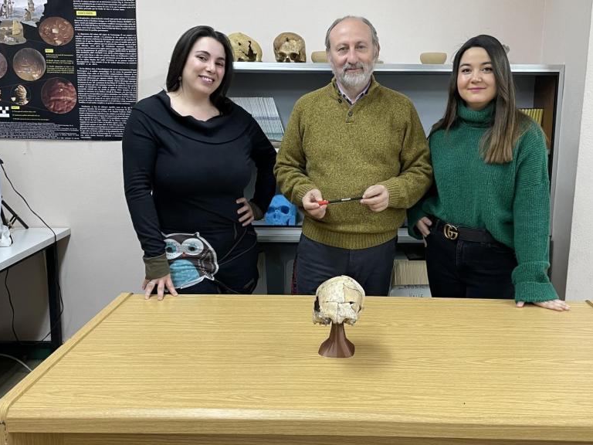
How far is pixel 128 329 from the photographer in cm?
129

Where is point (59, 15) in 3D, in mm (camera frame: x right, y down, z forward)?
(-1118, -984, 2474)

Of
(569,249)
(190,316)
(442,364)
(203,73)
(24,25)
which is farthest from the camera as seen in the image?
(24,25)

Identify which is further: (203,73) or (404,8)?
(404,8)

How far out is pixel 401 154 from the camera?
1.66 m

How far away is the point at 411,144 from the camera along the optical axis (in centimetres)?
165

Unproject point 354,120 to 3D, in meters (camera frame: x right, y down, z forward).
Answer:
(0.19, -0.33, 1.64)

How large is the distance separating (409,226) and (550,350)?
0.72 meters

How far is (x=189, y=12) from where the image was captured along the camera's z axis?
2.48 metres

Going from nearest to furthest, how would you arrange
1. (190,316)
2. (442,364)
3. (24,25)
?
(442,364) < (190,316) < (24,25)

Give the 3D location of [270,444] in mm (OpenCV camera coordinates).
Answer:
(-48, 417, 954)

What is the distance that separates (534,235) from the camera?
1380 mm

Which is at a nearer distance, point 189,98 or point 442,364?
point 442,364

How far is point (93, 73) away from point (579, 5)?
223 cm

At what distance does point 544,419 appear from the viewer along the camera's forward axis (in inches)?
33.7

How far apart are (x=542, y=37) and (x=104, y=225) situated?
7.83ft

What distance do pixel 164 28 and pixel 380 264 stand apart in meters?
1.63

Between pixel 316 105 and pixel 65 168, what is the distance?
154cm

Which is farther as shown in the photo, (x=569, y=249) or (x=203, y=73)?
(x=569, y=249)

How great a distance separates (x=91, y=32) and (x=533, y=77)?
7.09 feet

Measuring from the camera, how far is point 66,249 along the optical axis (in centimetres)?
270

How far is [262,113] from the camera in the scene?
241 centimetres

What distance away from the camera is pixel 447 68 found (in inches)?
84.6
